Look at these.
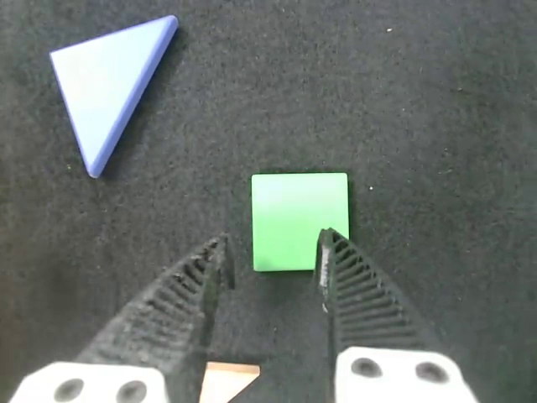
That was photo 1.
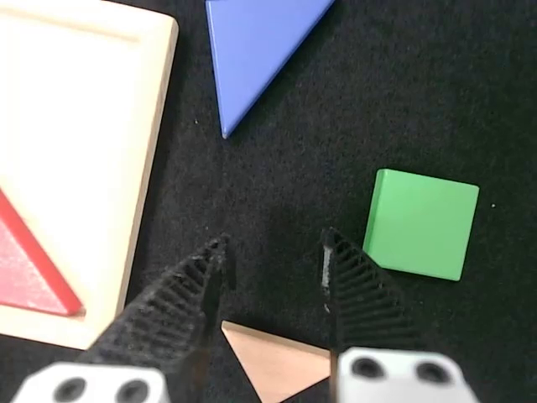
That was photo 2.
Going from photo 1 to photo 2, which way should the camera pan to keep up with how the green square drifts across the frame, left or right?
Right.
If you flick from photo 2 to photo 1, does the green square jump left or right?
Left.
